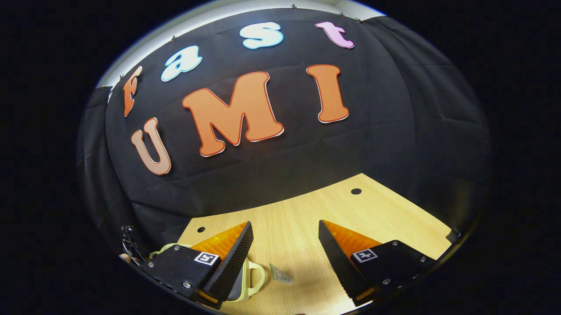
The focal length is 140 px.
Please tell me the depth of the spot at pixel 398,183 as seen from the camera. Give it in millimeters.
707 mm
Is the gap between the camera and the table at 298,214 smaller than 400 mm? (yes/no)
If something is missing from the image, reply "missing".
no
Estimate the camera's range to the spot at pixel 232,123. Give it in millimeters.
483 mm
